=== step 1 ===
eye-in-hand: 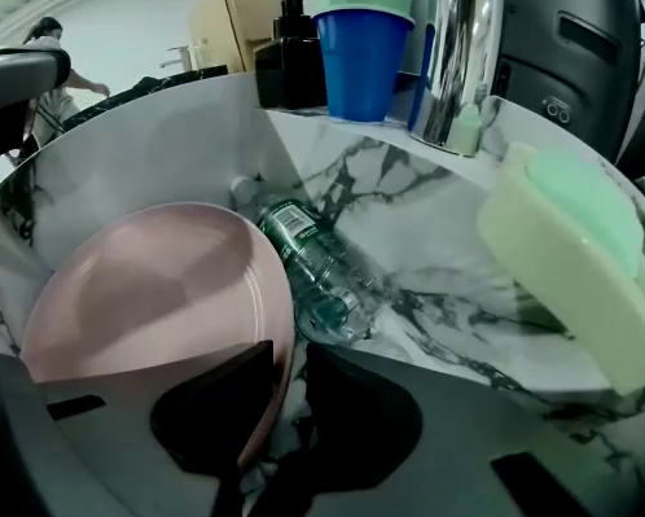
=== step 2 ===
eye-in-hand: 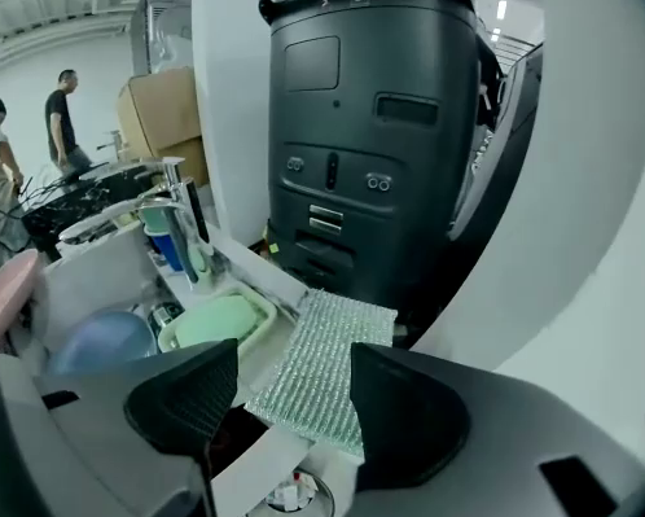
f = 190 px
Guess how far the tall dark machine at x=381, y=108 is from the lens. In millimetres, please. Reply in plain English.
The tall dark machine at x=381, y=108 sits about 326 mm away.
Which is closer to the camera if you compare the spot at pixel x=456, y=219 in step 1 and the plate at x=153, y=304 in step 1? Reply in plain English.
That's the spot at pixel x=456, y=219 in step 1.
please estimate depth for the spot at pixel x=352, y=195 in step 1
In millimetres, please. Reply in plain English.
Estimated at 140 mm.
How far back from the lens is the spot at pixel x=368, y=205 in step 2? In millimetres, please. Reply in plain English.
That's 453 mm.
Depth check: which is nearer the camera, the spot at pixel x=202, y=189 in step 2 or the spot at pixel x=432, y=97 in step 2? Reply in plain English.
Pretty sure it's the spot at pixel x=432, y=97 in step 2.
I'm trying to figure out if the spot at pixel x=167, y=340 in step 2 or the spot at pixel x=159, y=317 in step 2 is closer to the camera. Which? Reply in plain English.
the spot at pixel x=167, y=340 in step 2
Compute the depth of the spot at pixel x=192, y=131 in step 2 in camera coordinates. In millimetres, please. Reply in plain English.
Depth: 517 mm.
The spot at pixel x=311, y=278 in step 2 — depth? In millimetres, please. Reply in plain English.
I'd say 704 mm.
